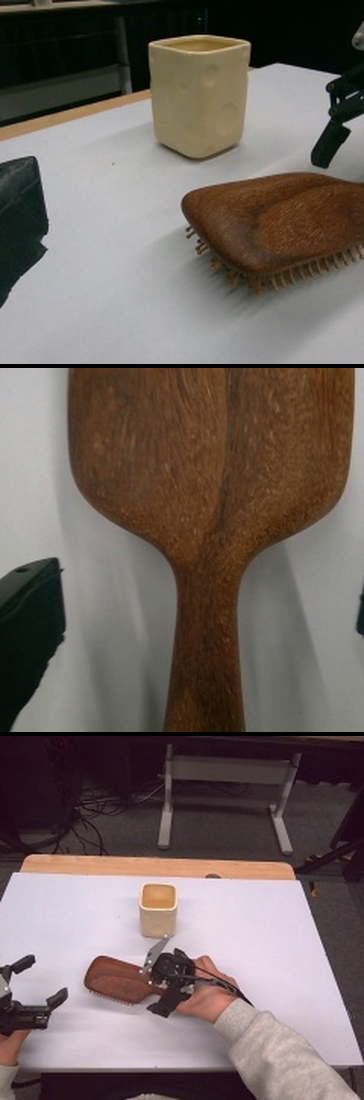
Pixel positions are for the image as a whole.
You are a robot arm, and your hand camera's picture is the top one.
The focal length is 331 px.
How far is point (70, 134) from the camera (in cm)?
41.3
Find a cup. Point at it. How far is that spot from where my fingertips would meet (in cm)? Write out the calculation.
Where the fingertips would meet: at (199, 167), depth ≈ 10.8 cm
Cup: at (199, 94), depth ≈ 30.1 cm
Ahead = object depth - fingertip depth = 30.1 - 10.8 = 19.3 cm
Right of the fingertips ≈ 0.8 cm
Down from the fingertips ≈ -7.5 cm
Straight-line distance = sqrt(ahead^2 + right^2 + down^2) = sqrt(19.3^2 + 0.8^2 + (-7.5)^2) = 20.7 cm
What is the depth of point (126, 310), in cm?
19.4
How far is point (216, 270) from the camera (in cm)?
21.9
